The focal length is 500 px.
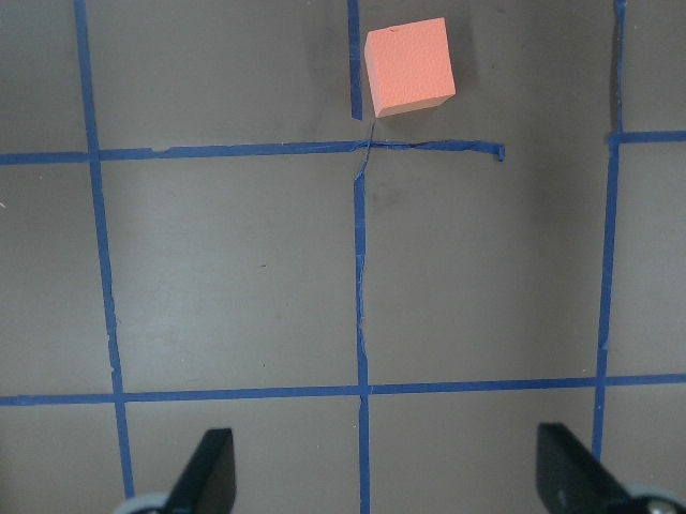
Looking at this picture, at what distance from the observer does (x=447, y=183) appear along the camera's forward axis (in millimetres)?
460

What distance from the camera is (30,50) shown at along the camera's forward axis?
437 mm

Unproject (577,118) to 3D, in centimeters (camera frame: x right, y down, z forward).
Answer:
(21.1, -12.7, 45.0)

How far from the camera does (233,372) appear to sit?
49.1cm

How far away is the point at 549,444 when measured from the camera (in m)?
0.14

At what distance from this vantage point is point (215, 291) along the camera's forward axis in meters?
0.48

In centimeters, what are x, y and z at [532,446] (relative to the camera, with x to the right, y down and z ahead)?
(19.1, 19.1, 50.6)

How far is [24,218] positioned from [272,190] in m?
0.23

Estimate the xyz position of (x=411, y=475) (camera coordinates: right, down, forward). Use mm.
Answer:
(68, 224, 511)

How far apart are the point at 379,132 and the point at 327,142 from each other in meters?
0.05

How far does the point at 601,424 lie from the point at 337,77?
0.43 meters

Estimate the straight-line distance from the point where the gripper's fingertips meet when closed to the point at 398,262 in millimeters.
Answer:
319

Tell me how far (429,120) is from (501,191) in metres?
0.09

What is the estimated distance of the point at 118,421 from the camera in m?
0.50

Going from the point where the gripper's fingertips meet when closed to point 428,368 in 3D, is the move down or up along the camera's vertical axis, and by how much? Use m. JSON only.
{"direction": "down", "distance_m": 0.051}

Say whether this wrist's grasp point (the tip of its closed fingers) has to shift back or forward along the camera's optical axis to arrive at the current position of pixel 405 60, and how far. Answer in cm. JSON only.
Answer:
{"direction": "forward", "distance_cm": 22.3}

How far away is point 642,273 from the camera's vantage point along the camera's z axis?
0.47 metres

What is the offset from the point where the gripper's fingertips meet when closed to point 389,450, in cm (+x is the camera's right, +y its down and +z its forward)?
(3.4, 13.7, 34.5)

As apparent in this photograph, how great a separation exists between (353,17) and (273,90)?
9.4cm

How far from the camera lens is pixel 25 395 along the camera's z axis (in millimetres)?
493

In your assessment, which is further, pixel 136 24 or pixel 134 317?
pixel 134 317

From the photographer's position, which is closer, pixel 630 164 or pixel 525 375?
pixel 630 164

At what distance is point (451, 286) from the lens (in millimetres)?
477

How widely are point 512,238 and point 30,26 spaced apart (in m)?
0.47
